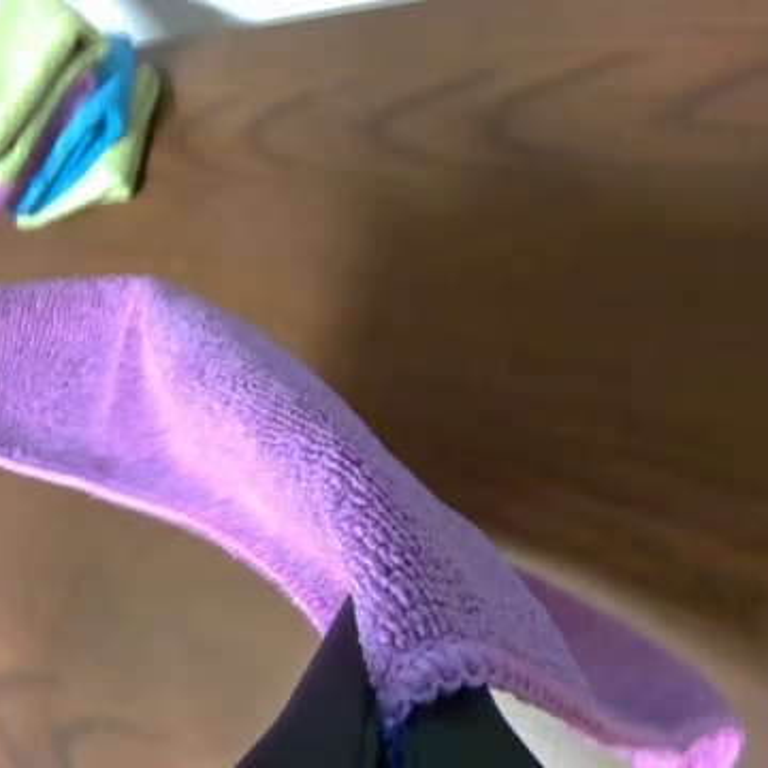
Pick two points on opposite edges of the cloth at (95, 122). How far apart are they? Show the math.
True size ≈ 14.1 cm
Edges: (53, 198), (133, 55)
Size in the image = √((133 - 53)² + (198 - 55)²) = 164 px
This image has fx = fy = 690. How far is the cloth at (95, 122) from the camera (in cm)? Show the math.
Depth = focal length · true size / size in the image = 690 · 14.1 / 164 = 59.3 cm
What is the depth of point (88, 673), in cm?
48.5
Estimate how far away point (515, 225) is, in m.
0.41
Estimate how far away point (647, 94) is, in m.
0.39
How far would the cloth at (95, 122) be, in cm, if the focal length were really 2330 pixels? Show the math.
Depth = focal length · true size / size in the image = 2330 · 14.1 / 164 = 200.3 cm
